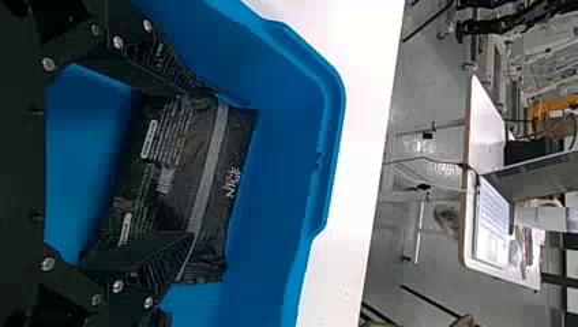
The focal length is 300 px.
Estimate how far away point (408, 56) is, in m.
2.18
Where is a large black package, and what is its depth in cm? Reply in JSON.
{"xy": [187, 143], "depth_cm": 20.7}
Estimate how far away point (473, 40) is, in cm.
302.5
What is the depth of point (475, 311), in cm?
298.1
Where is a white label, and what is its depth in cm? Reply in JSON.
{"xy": [153, 126], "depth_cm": 19.2}
